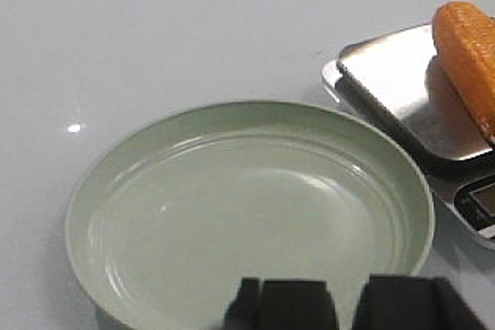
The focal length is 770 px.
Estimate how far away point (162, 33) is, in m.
0.616
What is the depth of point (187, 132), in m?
0.485
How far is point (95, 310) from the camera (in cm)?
39.6
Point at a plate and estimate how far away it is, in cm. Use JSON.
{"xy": [223, 194], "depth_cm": 45.8}
